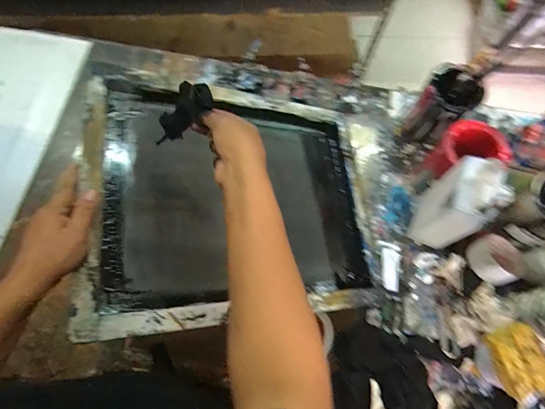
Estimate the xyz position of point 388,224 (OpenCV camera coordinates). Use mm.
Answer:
(244, 41, 711)

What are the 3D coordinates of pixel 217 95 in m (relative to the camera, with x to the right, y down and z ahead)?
(-0.096, -0.191, 0.596)

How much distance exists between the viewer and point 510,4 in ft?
5.684

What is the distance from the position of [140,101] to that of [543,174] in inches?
27.62

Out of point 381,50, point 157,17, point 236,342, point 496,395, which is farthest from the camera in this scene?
point 381,50

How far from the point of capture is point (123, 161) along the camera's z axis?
514 mm

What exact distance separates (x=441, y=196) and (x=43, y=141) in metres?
0.831

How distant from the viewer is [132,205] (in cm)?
50.5

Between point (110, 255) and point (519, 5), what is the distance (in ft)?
6.977

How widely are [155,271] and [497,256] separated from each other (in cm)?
62.7

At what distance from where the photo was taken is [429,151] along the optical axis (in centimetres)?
69.6

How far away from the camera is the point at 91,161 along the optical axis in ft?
1.516

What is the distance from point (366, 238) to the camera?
2.179ft

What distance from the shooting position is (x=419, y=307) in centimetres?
63.9

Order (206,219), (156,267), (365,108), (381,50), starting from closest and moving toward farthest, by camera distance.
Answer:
(156,267) → (206,219) → (365,108) → (381,50)

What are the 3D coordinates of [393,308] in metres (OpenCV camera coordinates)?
(0.237, 0.204, 0.663)

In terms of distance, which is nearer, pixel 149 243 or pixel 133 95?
pixel 149 243

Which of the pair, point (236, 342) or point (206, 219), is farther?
point (206, 219)

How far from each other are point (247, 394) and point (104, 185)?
33.9cm

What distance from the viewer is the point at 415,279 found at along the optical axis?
658mm

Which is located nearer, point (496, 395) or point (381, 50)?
point (496, 395)

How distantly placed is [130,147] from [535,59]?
7.121ft

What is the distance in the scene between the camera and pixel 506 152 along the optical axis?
0.596m
